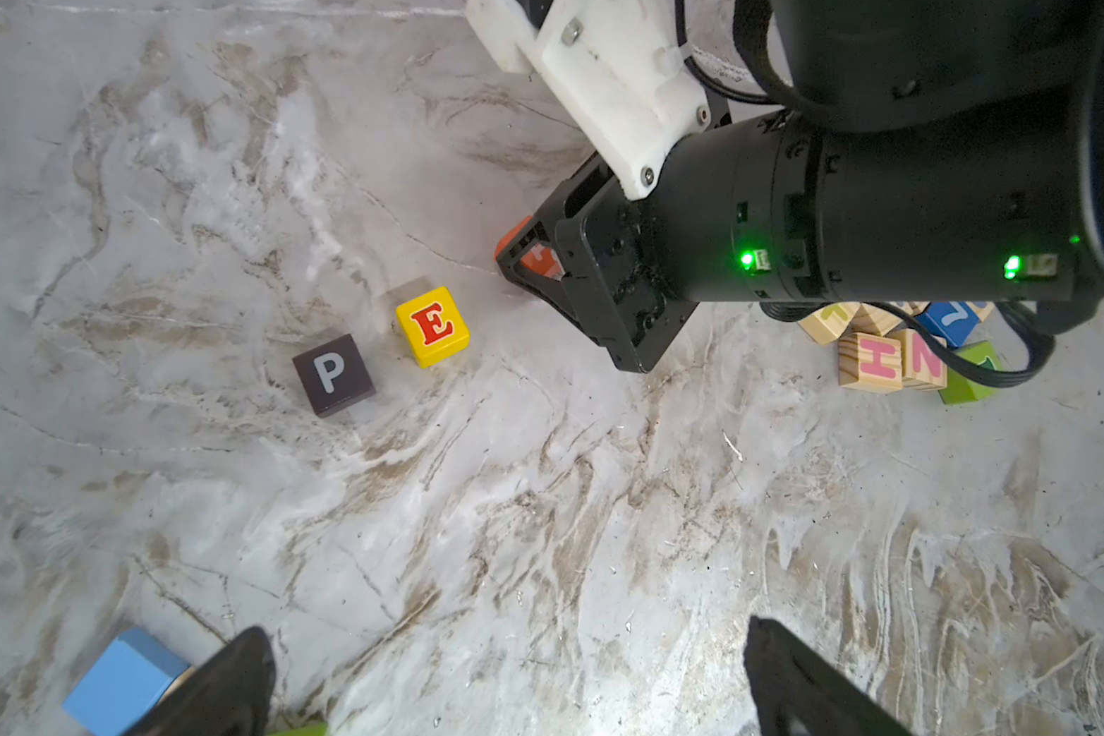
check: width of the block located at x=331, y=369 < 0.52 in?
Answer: nope
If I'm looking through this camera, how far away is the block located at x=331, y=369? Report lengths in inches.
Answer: approximately 9.1 in
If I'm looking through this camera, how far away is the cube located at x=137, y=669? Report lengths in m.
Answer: approximately 0.196 m
